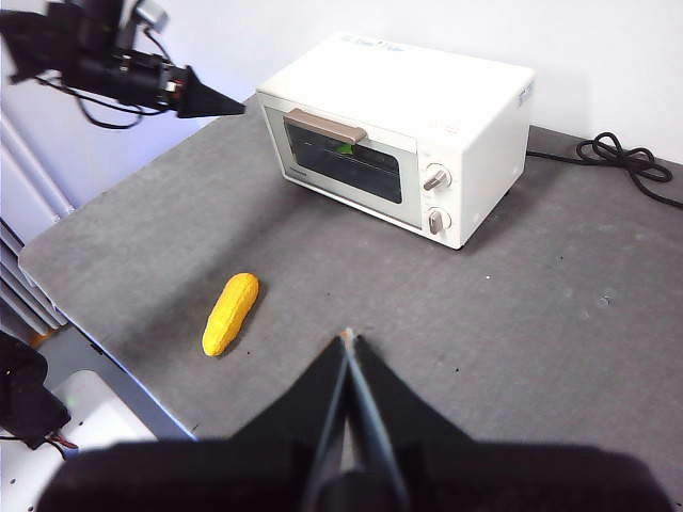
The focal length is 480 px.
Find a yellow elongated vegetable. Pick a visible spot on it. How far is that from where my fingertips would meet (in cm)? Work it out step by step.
Where the fingertips would meet: pixel (349, 347), depth ≈ 13.4 cm
Yellow elongated vegetable: pixel (236, 301), depth ≈ 67.2 cm
Ahead = object depth − fingertip depth = 67.2 − 13.4 = 53.8 cm
Right of the fingertips ≈ -15.9 cm
Down from the fingertips ≈ 3.9 cm
Total distance = √(ahead² + right² + down²) = √(53.8² + (-15.9)² + 3.9²) = 56.2 cm
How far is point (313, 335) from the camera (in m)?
0.661
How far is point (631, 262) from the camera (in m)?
0.667
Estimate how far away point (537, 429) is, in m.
0.537
